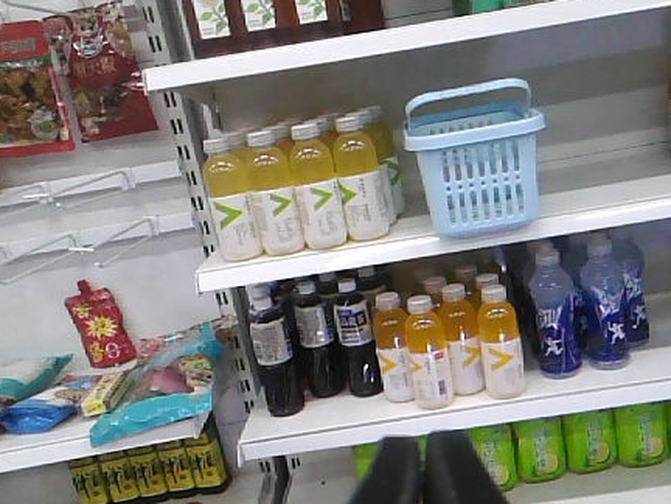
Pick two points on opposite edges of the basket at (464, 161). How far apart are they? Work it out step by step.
Real span: about 16.1 cm
Edge pixels: (420, 169), (535, 149)
Apparent span = sqrt((535 - 420)^2 + (169 - 149)^2) = 117 px
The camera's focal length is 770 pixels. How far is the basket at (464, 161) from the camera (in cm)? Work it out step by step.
Depth = focal length * real span / apparent span = 770 * 16.1 / 117 = 106.0 cm
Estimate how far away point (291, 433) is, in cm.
125.9
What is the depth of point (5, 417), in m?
1.301
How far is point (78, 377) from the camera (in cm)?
145.2
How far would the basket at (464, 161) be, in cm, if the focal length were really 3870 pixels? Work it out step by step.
Depth = focal length * real span / apparent span = 3870 * 16.1 / 117 = 532.5 cm
